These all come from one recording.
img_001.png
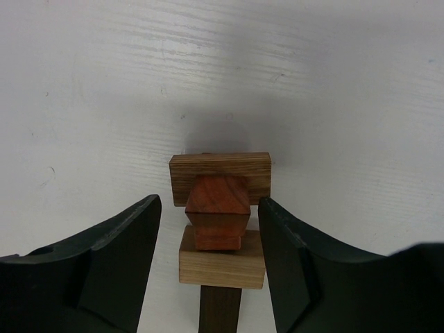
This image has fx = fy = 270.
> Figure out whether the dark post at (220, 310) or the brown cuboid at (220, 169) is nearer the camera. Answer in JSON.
{"result": "brown cuboid"}
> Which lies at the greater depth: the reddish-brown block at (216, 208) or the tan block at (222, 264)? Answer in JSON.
{"result": "tan block"}
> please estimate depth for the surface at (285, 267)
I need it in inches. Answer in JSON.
{"result_in": 3.7}
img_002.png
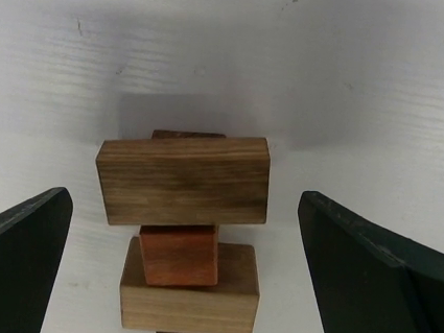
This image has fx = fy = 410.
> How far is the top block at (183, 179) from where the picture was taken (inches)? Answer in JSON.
{"result_in": 5.5}
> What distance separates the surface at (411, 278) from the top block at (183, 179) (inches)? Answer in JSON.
{"result_in": 3.2}
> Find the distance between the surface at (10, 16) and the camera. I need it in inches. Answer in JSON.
{"result_in": 5.4}
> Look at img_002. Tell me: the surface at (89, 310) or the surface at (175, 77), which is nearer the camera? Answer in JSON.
{"result": "surface at (175, 77)"}
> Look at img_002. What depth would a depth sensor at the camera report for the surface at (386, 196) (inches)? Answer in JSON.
{"result_in": 7.1}
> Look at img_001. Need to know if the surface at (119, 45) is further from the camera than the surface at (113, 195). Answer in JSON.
{"result": false}
